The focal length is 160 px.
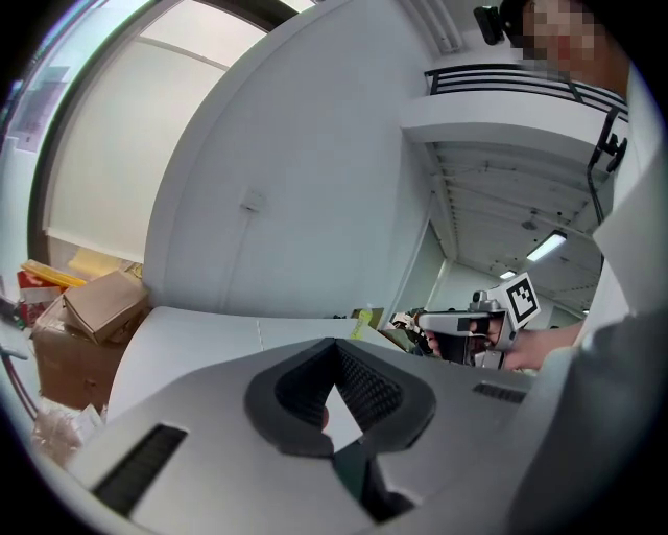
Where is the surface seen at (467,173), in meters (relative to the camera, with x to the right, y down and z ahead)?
(1.599, -1.105, 1.389)

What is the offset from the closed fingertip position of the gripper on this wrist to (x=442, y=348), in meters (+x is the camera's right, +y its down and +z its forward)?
(0.172, 0.084, 0.104)

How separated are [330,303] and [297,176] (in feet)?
2.721

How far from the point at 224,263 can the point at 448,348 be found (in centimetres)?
76.0

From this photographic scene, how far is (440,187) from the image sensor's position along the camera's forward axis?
1729mm

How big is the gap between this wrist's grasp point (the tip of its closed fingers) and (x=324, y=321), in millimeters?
786

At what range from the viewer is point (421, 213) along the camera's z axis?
5.723 ft

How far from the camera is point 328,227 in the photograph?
0.882 metres

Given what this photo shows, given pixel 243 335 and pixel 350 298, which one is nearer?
pixel 243 335

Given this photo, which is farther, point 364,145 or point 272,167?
point 364,145

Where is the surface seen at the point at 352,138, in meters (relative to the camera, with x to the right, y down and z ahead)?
(0.109, -0.747, 0.771)

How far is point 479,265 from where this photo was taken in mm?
3695

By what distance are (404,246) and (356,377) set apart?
5.827 ft

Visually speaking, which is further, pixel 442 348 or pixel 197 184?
pixel 197 184

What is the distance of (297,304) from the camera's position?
36.03 inches

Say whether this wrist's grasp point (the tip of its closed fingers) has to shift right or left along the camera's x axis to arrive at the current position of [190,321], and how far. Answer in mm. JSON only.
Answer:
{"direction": "left", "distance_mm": 515}

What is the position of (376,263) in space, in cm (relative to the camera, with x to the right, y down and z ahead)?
(37.3, -1.8, 134.8)

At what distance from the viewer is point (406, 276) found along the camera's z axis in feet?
6.203

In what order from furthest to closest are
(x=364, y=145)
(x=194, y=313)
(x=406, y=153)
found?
(x=406, y=153) > (x=364, y=145) > (x=194, y=313)

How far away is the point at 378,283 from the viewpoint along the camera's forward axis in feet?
4.912

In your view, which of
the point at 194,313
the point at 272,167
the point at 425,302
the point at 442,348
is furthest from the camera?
the point at 425,302

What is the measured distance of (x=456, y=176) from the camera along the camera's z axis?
60.27 inches

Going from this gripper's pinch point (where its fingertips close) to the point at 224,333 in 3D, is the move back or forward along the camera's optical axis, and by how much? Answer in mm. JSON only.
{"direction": "forward", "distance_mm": 352}

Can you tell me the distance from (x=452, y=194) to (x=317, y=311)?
8.416ft

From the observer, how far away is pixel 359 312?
1391 mm

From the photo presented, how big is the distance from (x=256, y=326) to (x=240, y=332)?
0.079 metres

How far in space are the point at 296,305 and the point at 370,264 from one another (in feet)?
2.272
